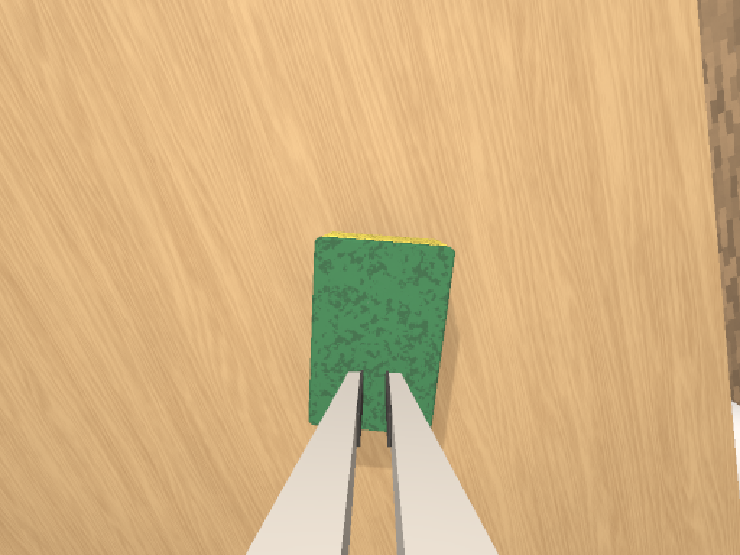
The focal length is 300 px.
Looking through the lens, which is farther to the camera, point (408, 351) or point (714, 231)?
point (714, 231)

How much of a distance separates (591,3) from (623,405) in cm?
22.7

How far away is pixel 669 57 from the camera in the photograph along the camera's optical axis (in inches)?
5.95

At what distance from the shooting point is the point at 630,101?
6.15 inches

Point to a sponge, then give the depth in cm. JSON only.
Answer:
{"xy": [377, 318], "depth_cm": 14.5}

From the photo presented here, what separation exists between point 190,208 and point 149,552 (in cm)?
27.0

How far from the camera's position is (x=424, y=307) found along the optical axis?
0.143 metres

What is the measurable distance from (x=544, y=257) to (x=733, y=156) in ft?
4.106

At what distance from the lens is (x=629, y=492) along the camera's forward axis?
0.207 m

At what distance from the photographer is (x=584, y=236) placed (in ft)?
0.563

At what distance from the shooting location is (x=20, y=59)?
163 mm

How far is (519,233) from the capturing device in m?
0.173

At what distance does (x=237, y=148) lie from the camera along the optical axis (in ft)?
0.553

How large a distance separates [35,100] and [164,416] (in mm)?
203

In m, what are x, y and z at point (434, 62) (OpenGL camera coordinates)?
(0.033, 0.110, -0.156)

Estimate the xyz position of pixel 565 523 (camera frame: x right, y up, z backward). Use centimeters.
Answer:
(13.9, -17.5, -21.5)

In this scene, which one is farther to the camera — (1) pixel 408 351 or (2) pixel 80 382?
(2) pixel 80 382
